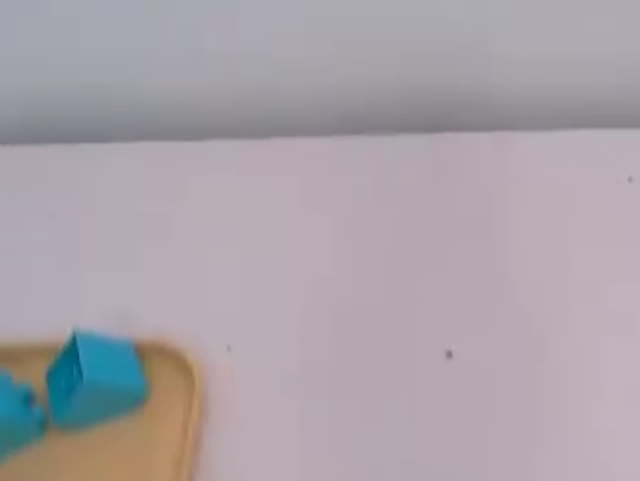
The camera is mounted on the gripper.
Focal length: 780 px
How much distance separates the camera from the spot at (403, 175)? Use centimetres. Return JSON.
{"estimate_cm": 48.2}
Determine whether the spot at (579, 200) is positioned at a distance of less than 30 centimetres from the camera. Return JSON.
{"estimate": false}
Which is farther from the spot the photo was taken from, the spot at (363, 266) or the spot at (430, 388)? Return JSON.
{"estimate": "spot at (363, 266)"}
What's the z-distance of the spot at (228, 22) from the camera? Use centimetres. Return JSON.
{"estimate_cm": 49.7}
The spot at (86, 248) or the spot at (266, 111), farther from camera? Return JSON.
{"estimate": "spot at (266, 111)"}
